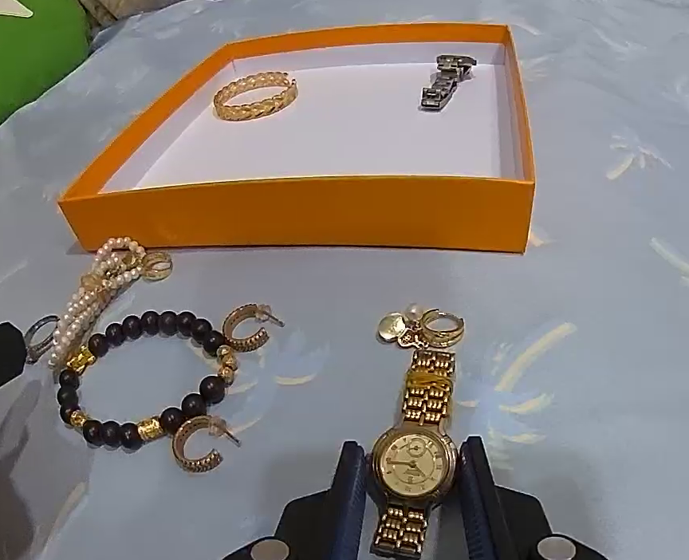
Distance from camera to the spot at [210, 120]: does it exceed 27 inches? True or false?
false
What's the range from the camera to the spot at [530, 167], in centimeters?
About 16.1 centimeters from the camera.
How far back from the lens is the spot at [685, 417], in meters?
The spot at [685, 417] sits about 0.115 meters away.
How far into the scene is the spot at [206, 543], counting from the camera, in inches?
Depth: 4.6 inches.
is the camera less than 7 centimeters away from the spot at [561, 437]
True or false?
false
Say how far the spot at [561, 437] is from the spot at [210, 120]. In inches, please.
Close to 11.1 inches.
